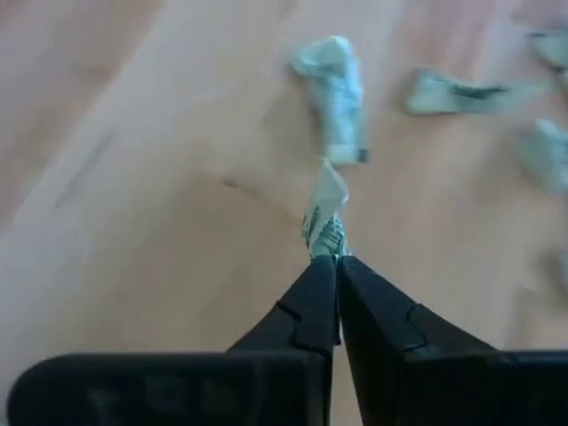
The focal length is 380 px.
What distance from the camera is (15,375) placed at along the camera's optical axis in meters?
0.118

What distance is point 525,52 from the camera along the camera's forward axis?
0.588 ft

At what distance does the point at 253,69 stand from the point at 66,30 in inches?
2.85

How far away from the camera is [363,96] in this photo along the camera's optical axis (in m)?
0.161

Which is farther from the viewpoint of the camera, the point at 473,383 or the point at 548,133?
the point at 548,133

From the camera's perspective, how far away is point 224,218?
5.47 inches

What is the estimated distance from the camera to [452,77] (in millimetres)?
169

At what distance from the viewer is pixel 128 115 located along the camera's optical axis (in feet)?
0.477

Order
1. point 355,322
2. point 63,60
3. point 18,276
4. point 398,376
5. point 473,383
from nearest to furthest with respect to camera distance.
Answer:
1. point 473,383
2. point 398,376
3. point 355,322
4. point 18,276
5. point 63,60

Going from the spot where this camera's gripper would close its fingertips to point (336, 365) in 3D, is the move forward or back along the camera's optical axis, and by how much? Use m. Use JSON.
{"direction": "forward", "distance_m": 0.022}

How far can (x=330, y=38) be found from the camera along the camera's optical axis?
0.167m

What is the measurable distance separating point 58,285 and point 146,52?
92 mm

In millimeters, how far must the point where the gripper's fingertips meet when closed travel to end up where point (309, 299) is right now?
34

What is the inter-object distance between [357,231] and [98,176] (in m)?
0.094

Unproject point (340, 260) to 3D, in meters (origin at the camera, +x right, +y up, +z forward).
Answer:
(0.015, -0.013, 0.102)

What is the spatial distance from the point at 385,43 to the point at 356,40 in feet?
0.044

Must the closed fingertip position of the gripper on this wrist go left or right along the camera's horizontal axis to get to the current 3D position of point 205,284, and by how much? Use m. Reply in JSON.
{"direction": "left", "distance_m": 0.043}

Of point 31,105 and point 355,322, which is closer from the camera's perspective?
point 355,322

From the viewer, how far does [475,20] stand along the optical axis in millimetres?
180

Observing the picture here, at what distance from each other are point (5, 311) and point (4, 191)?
4.0cm

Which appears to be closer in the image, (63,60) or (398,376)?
(398,376)

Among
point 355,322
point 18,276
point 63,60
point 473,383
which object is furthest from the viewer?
point 63,60

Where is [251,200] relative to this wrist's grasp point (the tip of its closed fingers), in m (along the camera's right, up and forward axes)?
(-0.029, 0.022, 0.034)

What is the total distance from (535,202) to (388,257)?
7.2cm

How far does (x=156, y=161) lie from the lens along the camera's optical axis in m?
0.142

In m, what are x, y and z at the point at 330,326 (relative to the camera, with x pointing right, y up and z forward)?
(0.008, -0.020, 0.068)

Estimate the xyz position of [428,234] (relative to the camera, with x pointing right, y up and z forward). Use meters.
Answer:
(0.057, -0.009, 0.147)
